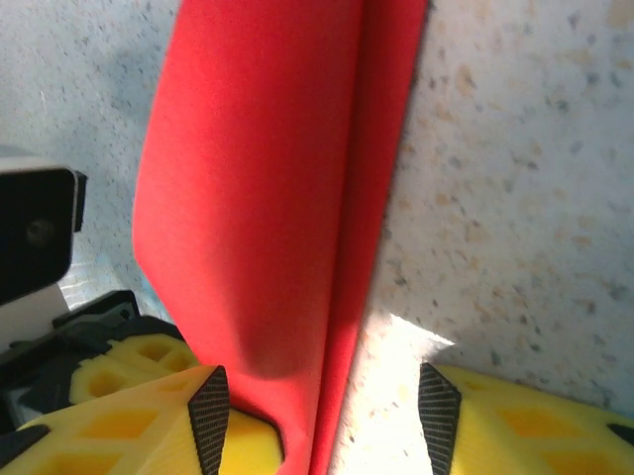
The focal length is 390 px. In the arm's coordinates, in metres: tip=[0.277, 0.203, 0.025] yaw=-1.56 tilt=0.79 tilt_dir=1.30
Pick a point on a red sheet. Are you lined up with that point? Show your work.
Red sheet: at (271, 142)
Going straight down, the gripper lands at: (372, 354)
Error right in the picture: about -0.005 m
Error up in the picture: about 0.057 m
Picture right, in the arm's axes = (cos(yaw), sin(yaw)) = (cos(-1.56), sin(-1.56)) = (0.011, -1.000)
Picture up, in the arm's axes = (-sin(yaw), cos(yaw)) = (1.000, 0.011)
Move = error right * picture right + error up * picture up = -0.005 * (0.011, -1.000) + 0.057 * (1.000, 0.011) = (0.057, 0.006) m
New position = tip + move = (0.277, 0.203) + (0.057, 0.006) = (0.334, 0.209) m
Length of the move = sqrt(0.057^2 + 0.006^2) = 0.057 m
Lined up (within 0.02 m)? 0.057 >= 0.02, so no
